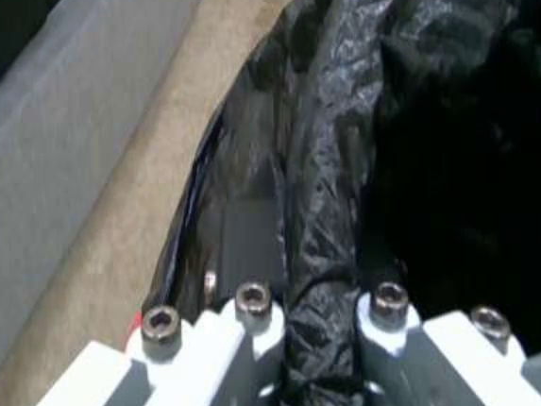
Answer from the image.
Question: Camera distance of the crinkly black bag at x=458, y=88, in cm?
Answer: Approx. 15.6 cm.

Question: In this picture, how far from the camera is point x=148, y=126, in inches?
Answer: Approx. 27.2 in.

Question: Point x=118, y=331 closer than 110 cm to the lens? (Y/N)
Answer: Y.

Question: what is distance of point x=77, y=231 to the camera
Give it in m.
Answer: Approx. 0.559 m.

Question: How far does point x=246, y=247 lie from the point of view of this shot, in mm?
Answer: Approx. 108 mm.

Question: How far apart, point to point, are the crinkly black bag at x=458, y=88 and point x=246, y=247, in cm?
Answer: Approx. 9.1 cm.

